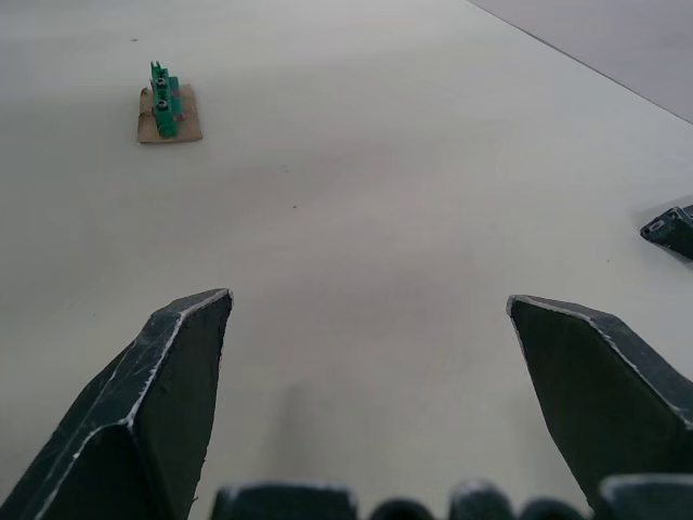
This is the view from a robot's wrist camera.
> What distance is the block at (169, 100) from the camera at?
8.3 inches from the camera.
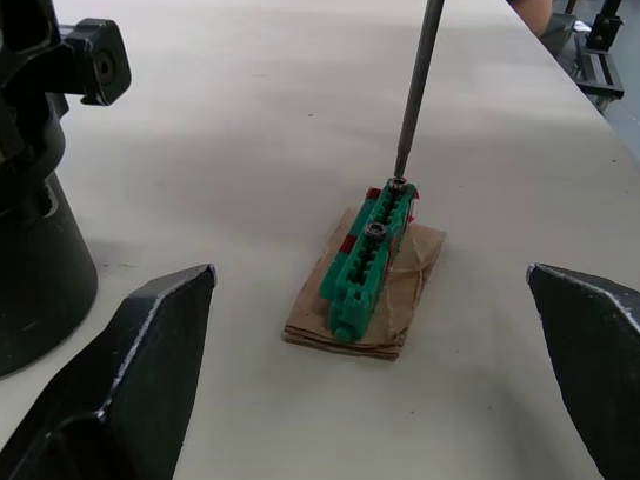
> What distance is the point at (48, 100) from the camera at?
3.4 inches from the camera.
